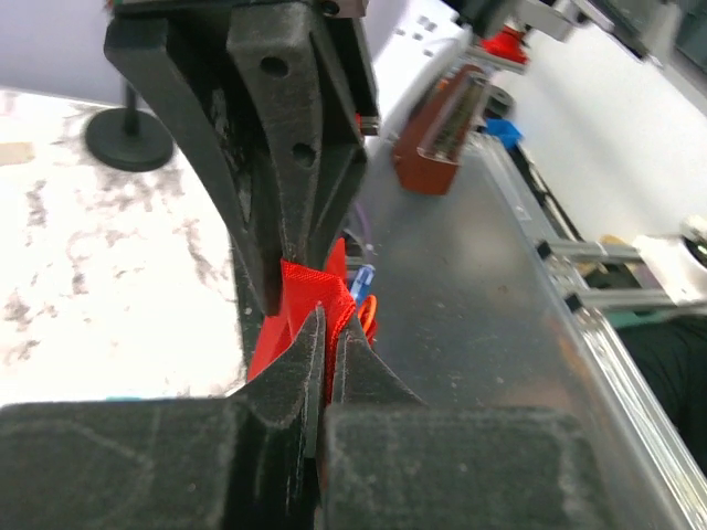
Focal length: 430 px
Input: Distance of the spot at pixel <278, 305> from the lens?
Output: 19.3 cm
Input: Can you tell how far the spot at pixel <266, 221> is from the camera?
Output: 17.7 cm
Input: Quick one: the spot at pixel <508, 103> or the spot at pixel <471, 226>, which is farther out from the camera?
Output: The spot at pixel <508, 103>
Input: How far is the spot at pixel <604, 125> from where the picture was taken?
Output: 222.3 cm
